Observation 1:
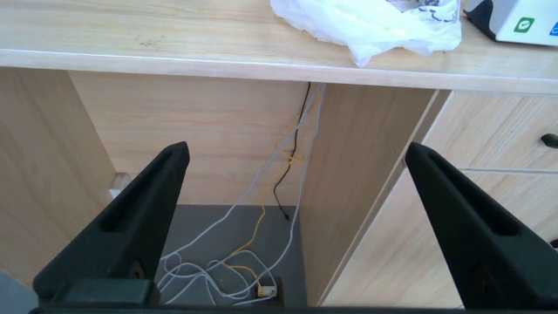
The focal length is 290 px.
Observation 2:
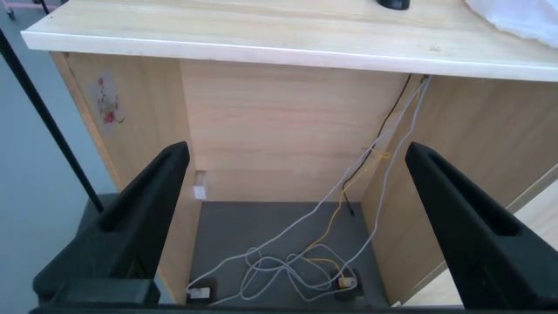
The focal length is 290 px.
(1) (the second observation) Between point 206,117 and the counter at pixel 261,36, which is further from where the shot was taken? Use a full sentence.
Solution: Between point 206,117 and the counter at pixel 261,36, the one that lies farther from the camera is point 206,117.
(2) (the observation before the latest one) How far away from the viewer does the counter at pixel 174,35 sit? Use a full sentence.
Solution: The camera's distance to the counter at pixel 174,35 comes out to 32.3 cm.
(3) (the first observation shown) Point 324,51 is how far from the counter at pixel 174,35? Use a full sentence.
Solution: From the counter at pixel 174,35 to point 324,51 it is 16.8 cm.
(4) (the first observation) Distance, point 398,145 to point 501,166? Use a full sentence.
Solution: The estimated distance from point 501,166 to point 398,145 is 14.2 cm.
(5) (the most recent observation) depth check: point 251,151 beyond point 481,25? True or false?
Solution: True
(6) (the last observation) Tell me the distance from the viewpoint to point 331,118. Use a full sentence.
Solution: Point 331,118 appears at a camera distance of 103.5 cm.
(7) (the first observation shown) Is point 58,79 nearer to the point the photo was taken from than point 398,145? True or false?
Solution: False
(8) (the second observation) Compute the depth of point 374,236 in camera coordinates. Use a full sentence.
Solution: Seen from the camera, point 374,236 lies at a depth of 124.1 cm.
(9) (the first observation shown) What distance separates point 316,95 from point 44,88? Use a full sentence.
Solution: Measured in 3D, the distance from point 316,95 to point 44,88 is 74.6 cm.
